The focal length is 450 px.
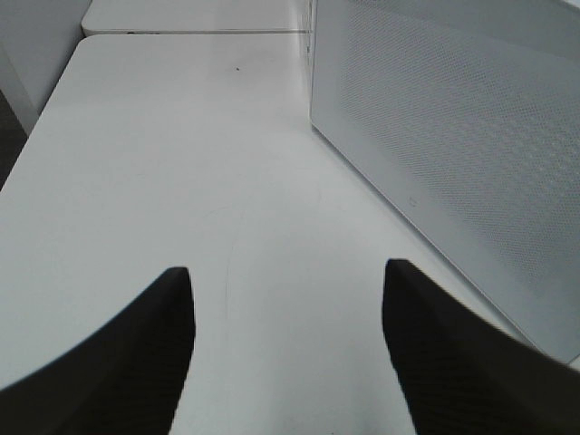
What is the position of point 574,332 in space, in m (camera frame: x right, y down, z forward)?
(0.198, 0.093, 0.312)

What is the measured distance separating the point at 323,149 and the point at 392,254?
15.6 cm

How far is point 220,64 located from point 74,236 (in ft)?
1.064

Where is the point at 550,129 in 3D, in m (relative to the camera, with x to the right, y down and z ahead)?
(0.156, -0.041, 0.269)

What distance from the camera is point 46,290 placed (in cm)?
38.8

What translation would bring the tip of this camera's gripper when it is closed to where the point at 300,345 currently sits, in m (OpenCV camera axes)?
(0.010, 0.086, 0.235)

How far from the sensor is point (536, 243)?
0.310 metres

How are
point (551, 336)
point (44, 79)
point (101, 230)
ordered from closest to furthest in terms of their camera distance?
point (551, 336) → point (101, 230) → point (44, 79)

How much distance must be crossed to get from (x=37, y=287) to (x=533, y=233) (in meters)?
0.397

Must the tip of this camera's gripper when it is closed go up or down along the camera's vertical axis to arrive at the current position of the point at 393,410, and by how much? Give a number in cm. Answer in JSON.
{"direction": "down", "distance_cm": 12.1}

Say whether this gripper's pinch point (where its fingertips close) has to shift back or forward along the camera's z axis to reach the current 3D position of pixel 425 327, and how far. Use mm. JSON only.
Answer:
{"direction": "back", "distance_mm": 29}

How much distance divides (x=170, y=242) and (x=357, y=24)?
0.260 metres

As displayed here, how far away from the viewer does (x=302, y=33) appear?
0.697m

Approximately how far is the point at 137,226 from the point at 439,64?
1.006 ft

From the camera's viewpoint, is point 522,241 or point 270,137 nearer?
point 522,241

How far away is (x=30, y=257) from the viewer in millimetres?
412

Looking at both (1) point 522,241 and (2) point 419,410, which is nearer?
(2) point 419,410

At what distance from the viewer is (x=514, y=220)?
0.320 meters

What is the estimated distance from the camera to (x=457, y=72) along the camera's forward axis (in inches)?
12.36

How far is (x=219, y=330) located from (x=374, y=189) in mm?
216

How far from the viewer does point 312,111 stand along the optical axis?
520mm

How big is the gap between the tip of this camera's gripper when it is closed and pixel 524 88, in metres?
0.231

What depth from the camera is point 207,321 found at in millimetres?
370

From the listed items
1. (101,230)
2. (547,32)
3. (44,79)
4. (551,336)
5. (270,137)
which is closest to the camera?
(547,32)

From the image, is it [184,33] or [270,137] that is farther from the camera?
[184,33]

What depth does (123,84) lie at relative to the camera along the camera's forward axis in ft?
1.983

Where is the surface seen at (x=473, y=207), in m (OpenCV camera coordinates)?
(0.145, 0.007, 0.351)
